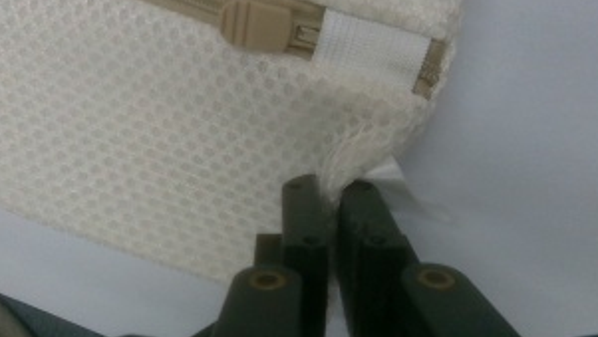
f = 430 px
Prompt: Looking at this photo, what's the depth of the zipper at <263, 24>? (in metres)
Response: 0.119 m

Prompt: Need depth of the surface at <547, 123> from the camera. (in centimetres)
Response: 11.7 cm

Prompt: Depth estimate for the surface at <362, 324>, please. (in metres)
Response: 0.076 m

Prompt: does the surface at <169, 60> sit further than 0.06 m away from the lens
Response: yes

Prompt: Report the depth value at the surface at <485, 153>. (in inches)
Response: 4.8 in

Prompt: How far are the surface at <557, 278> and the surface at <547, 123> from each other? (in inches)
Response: 1.8 in

